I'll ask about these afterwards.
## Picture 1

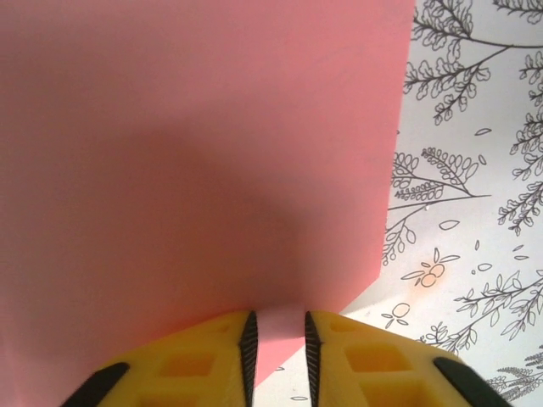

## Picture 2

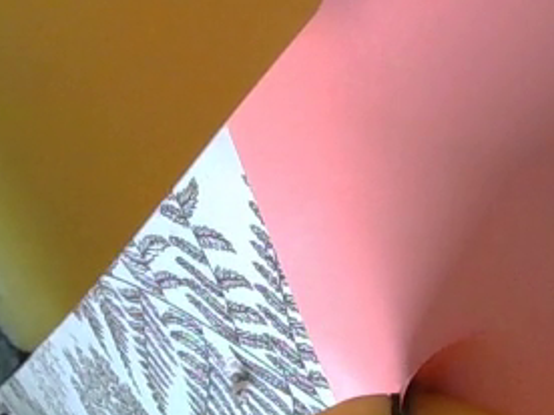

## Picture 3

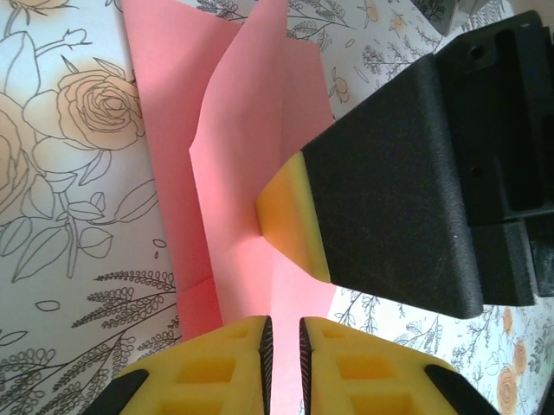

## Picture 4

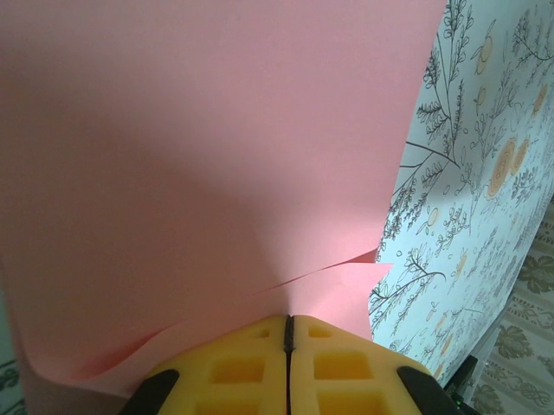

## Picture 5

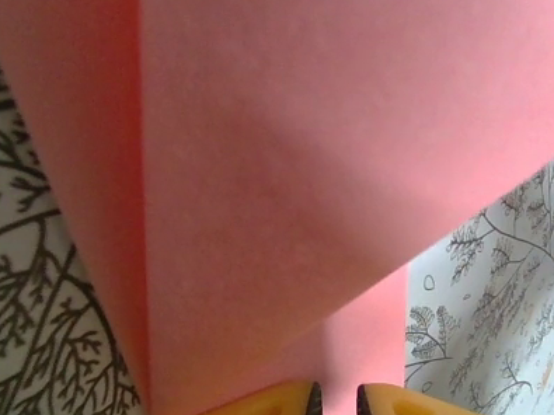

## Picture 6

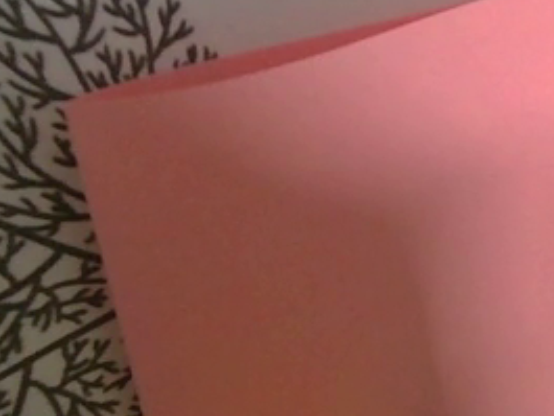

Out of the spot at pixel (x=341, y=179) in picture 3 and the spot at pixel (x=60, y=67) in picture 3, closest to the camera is the spot at pixel (x=341, y=179) in picture 3.
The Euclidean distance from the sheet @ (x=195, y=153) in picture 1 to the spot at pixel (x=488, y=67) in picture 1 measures 3.0 inches.
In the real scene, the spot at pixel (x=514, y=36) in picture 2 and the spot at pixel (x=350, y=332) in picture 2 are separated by 2.1 inches, point to point.
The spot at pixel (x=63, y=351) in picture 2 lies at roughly 9.9 inches from the camera.
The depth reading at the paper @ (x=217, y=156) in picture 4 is 2.4 inches.
